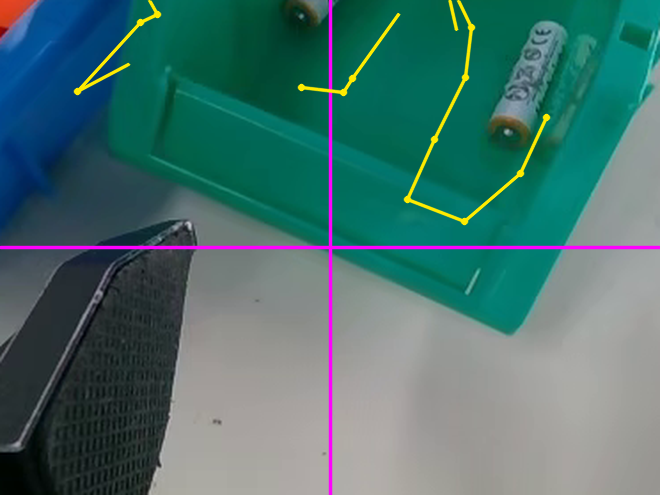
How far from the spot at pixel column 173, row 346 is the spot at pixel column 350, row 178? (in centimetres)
9.6

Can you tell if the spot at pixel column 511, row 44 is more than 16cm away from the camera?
Yes

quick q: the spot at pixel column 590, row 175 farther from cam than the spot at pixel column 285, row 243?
No

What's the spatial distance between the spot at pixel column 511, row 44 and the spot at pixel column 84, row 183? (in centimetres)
15.8

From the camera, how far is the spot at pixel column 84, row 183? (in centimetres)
20.8

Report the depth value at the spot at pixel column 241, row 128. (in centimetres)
18.0

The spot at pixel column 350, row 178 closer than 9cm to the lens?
No

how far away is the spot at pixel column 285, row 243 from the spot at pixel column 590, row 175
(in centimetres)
9.1

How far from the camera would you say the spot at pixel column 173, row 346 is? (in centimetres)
9.3

